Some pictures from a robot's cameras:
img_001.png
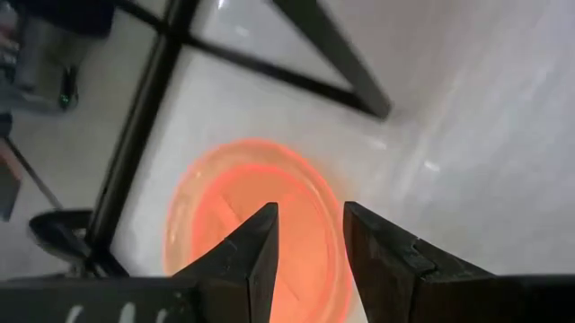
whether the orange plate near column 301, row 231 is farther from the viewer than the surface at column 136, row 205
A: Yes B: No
B
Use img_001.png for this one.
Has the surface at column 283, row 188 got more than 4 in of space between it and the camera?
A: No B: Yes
B
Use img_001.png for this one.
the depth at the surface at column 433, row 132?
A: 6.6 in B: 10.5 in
A
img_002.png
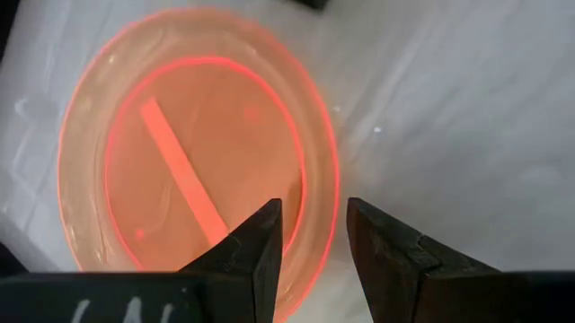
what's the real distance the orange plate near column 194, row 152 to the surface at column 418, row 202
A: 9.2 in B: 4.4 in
B
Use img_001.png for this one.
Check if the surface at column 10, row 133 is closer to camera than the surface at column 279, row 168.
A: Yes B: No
B
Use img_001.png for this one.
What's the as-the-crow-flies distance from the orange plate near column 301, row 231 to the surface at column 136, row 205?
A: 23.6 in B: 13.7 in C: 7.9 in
C
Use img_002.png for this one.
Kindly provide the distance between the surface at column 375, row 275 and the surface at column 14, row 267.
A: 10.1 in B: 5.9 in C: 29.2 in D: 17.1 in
A
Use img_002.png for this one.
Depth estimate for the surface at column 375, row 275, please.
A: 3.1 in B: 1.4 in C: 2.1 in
A
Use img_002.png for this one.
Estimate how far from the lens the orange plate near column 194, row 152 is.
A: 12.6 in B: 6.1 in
B
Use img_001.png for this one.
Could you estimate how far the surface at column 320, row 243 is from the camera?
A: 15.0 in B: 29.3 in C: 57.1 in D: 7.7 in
D
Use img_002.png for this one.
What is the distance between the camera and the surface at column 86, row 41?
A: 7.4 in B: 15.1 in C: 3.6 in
A
